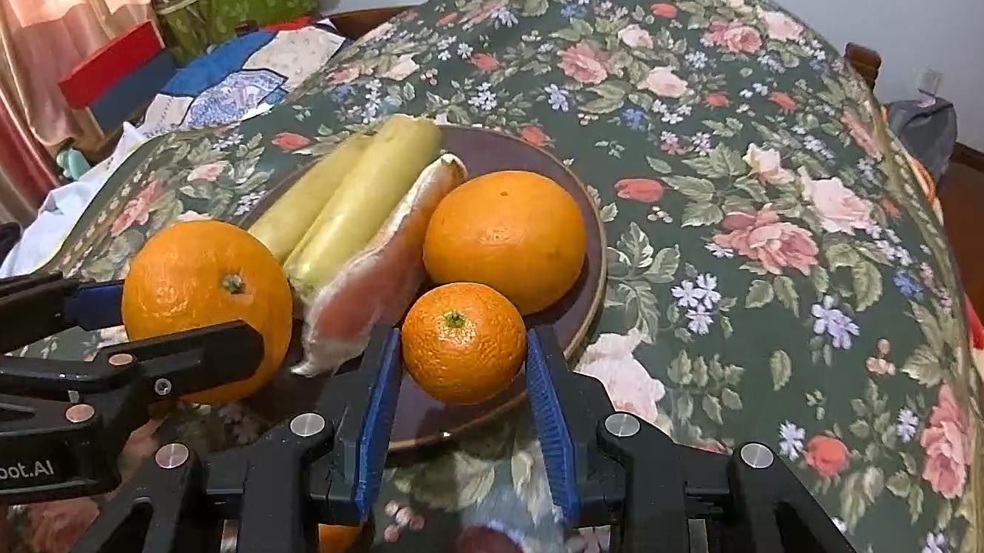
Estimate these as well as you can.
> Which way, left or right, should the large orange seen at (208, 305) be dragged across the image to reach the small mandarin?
right
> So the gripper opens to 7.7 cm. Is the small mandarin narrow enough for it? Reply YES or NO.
YES
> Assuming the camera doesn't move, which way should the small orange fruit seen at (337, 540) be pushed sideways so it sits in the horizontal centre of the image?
right
